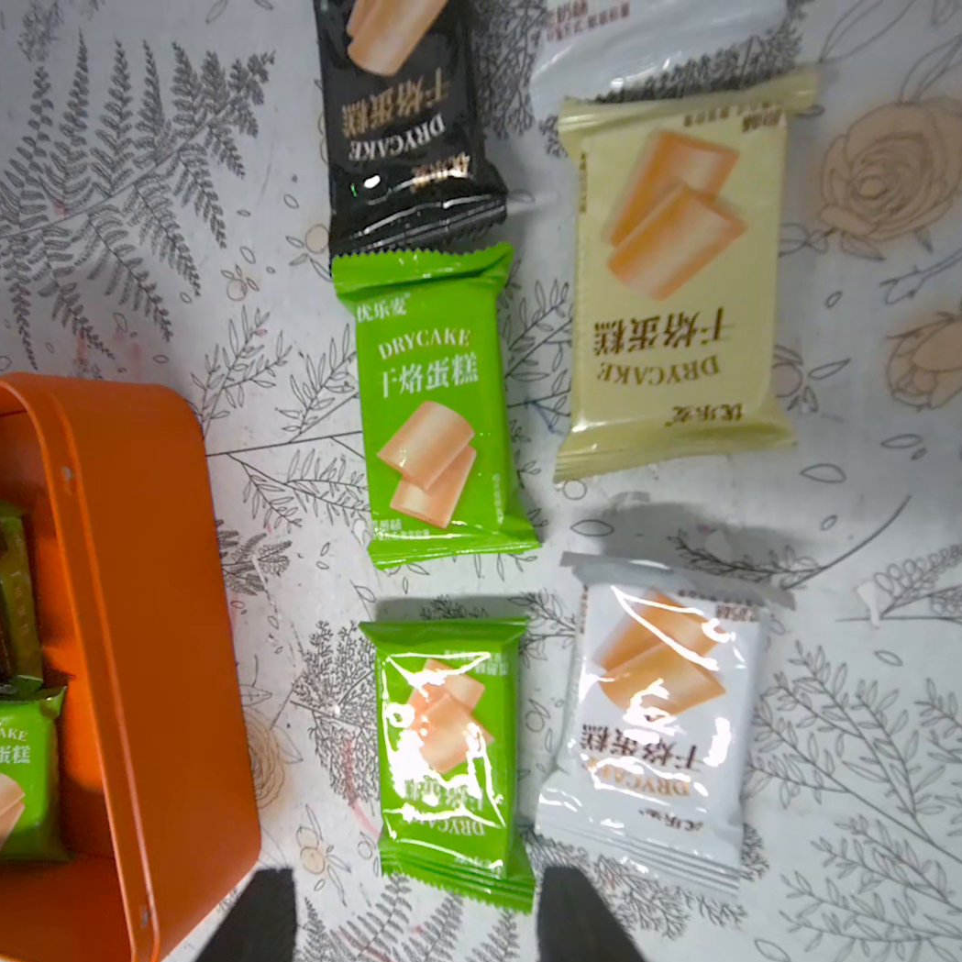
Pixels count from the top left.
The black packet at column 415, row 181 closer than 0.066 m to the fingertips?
no
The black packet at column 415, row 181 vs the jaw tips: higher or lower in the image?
higher
